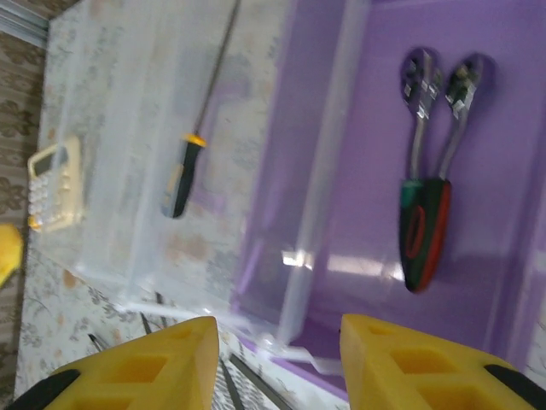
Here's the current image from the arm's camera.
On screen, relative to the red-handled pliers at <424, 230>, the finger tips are lower.
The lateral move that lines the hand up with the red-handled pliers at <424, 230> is 9 cm right.
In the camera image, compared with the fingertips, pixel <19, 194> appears higher.
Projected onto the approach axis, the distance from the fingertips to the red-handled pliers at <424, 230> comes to 10 cm.
